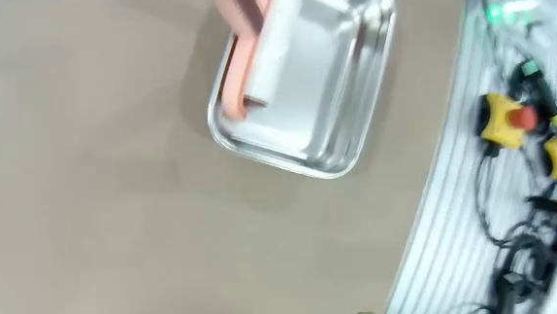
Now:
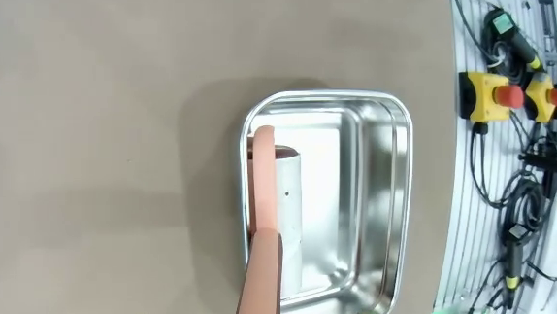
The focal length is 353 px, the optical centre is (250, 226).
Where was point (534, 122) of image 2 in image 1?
[548, 180]
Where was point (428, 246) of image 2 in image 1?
[408, 179]
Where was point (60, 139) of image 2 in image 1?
out of view
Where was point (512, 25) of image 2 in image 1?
[538, 70]
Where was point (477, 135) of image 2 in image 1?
[487, 158]
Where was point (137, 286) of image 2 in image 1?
[137, 73]
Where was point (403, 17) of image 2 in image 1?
out of view
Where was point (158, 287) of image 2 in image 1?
[153, 81]
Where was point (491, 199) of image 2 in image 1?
[491, 234]
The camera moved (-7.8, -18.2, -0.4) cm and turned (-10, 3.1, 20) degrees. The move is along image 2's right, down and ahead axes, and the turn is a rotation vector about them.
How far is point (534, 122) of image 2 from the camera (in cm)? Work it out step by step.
Match in image 1: (548, 180)
Lens distortion: too large to triangulate
Depth ≈ 56.4 cm
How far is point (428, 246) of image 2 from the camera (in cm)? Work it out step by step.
Match in image 1: (408, 179)
Lens distortion: too large to triangulate
Depth ≈ 34.4 cm
